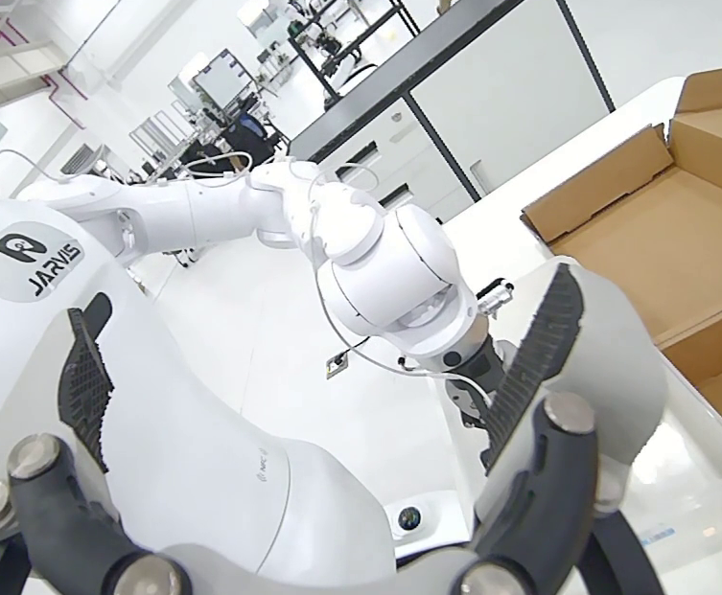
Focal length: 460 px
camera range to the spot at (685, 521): 32.9 cm
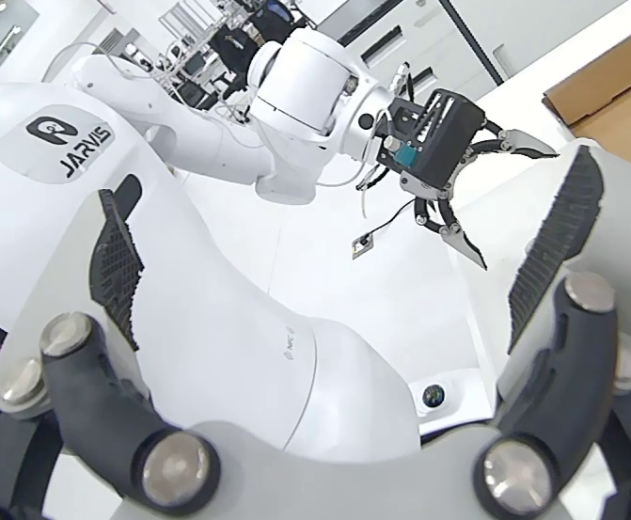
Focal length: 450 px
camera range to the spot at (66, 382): 7.7 cm
